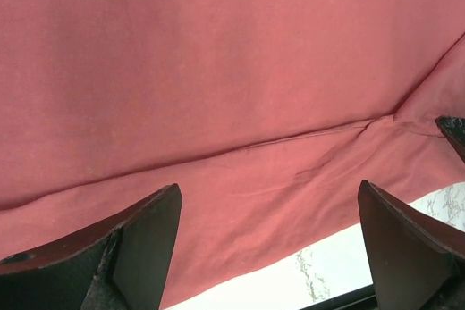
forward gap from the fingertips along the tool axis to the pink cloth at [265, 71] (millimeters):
157
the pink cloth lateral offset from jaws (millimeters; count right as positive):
-3
